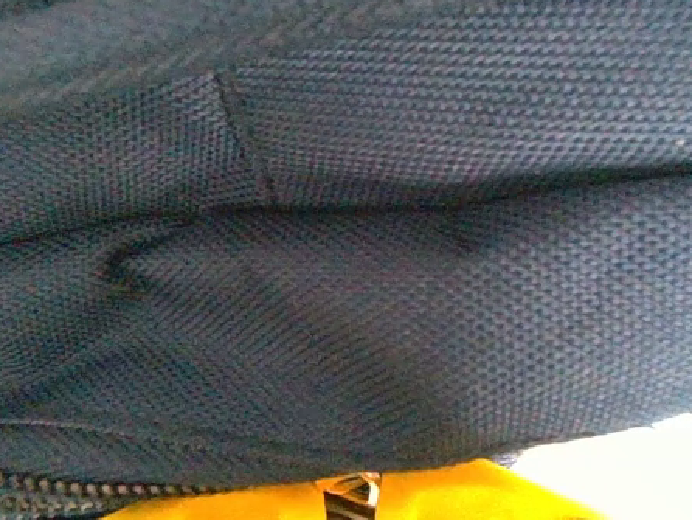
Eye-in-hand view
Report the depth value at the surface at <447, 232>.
around 2.4 inches

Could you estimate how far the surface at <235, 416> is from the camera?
around 2.8 inches

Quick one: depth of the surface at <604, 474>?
around 8.5 inches

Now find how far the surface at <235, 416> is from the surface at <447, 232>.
around 1.3 inches

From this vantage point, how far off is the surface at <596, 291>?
around 2.2 inches

